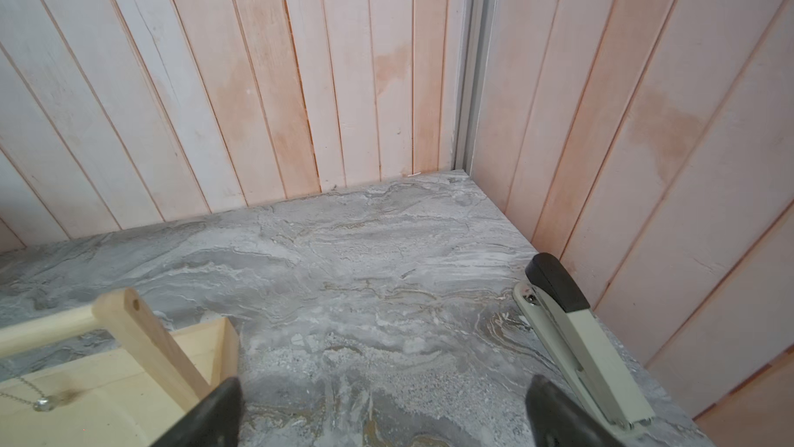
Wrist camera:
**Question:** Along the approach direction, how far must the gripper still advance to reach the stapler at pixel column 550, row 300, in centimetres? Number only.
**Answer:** 16.9

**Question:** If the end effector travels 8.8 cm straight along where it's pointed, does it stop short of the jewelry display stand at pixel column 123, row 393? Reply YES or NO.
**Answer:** YES.

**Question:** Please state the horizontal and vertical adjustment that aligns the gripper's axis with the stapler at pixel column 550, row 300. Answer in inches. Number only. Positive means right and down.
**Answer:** (6.3, 4.1)

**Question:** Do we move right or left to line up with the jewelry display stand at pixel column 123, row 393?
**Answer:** left

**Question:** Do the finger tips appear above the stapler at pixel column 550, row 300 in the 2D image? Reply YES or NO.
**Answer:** NO.

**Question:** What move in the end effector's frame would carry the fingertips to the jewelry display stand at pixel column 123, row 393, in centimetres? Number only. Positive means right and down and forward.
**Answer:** (-25.9, 17.5, 12.3)

